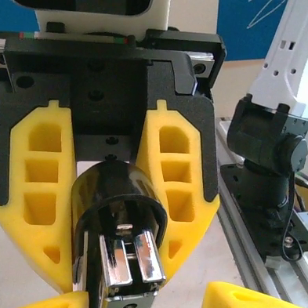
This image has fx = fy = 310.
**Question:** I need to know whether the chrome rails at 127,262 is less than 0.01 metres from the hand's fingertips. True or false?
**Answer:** false

